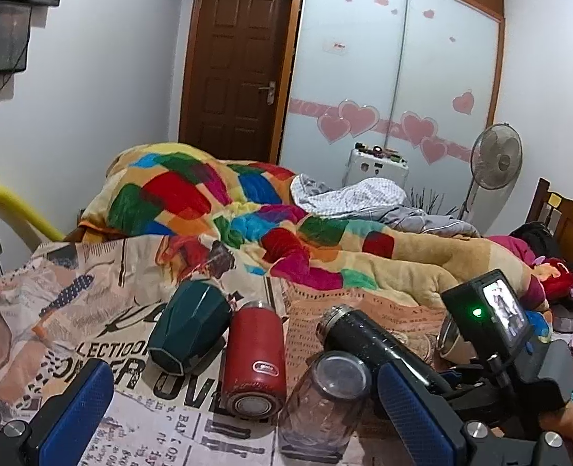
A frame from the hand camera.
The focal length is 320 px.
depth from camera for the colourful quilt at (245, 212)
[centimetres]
~92.6 centimetres

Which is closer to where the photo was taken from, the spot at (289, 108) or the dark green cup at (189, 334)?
the dark green cup at (189, 334)

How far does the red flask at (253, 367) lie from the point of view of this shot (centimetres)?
~25.5 centimetres

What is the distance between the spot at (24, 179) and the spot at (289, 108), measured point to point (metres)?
~1.652 metres

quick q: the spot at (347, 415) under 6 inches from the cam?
no

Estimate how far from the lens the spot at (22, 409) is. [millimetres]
~221 millimetres

